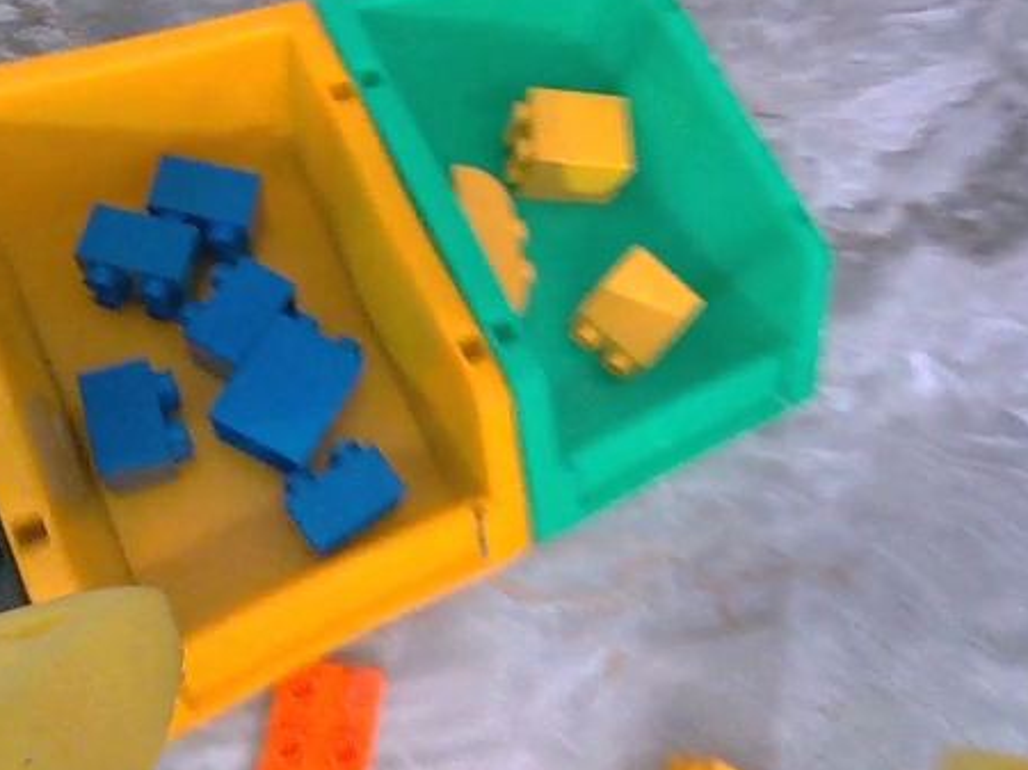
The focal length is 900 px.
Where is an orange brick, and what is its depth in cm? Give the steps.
Pixel: (327, 707)
Edges: (263, 750), (366, 769)
Size in pixels = sqrt((366 - 263)^2 + (769 - 750)^2) = 105 px
Actual size: about 3.1 cm
Depth = focal length * actual size / size in pixels = 900 * 3.1 / 105 = 26.6 cm
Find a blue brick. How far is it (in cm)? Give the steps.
Pixel: (341, 501)
Edges: (297, 522), (387, 464)
Size in pixels = sqrt((387 - 297)^2 + (522 - 464)^2) = 107 px
Actual size: about 3.1 cm
Depth = focal length * actual size / size in pixels = 900 * 3.1 / 107 = 26.1 cm
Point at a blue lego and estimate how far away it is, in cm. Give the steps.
Pixel: (138, 444)
Edges: (121, 363), (150, 480)
Size in pixels = sqrt((150 - 121)^2 + (480 - 363)^2) = 121 px
Actual size: about 3.6 cm
Depth = focal length * actual size / size in pixels = 900 * 3.6 / 121 = 26.8 cm
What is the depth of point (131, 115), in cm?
26.7
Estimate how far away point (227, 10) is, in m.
0.351
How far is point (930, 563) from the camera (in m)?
0.360
